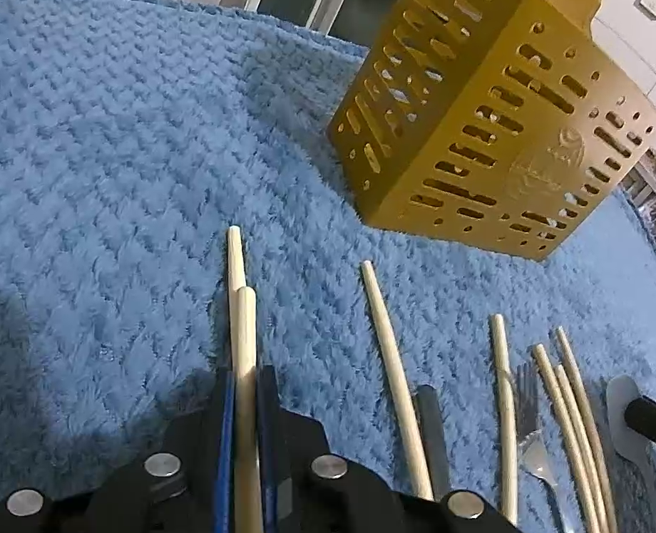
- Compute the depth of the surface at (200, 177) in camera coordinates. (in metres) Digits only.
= 0.173
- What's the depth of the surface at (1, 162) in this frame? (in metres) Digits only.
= 0.133
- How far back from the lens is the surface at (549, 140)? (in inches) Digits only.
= 7.2
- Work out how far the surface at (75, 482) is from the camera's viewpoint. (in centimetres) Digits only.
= 9.0
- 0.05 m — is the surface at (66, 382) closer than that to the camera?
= nope
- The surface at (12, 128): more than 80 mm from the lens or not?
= yep
